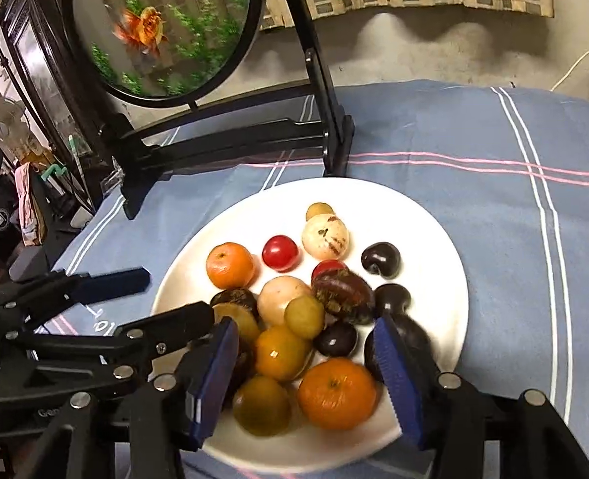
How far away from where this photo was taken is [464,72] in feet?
2.343

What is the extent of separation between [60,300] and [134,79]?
323 mm

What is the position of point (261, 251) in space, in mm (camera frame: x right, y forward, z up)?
(-31, 292, -11)

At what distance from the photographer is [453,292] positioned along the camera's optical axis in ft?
0.596

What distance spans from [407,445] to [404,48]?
94.7 centimetres

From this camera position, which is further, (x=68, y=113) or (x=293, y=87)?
(x=68, y=113)

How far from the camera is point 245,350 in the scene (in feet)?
0.632

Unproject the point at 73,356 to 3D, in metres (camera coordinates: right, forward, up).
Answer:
(-0.082, 0.083, -0.042)

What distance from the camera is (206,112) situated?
352mm

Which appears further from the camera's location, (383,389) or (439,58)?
(439,58)

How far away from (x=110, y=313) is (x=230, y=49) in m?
0.329

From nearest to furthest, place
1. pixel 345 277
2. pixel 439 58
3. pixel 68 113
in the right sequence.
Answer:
pixel 345 277 < pixel 439 58 < pixel 68 113

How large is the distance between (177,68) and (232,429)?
378mm

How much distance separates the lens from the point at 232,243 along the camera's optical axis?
0.268 meters

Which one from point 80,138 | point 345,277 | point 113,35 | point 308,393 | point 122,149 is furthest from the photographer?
point 80,138

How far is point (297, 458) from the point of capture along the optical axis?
146mm

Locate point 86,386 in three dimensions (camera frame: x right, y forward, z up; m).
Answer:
(-0.067, 0.072, -0.046)

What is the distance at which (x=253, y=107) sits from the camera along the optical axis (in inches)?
20.85

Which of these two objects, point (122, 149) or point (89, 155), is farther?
point (89, 155)

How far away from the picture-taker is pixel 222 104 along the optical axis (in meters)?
0.340

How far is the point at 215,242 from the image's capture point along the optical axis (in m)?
0.301

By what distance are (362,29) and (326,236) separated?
31.77 inches

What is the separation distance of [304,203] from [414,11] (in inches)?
30.08
